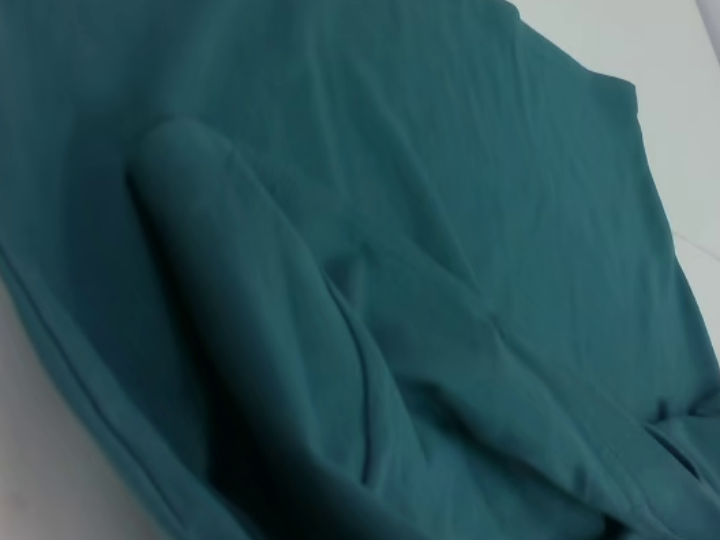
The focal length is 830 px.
the spot at (36, 179) depth (meters): 0.24
real distance the shirt at (353, 278) to the spot at (535, 117) (meters): 0.25
viewer distance to the spot at (701, 94) (meters): 0.89
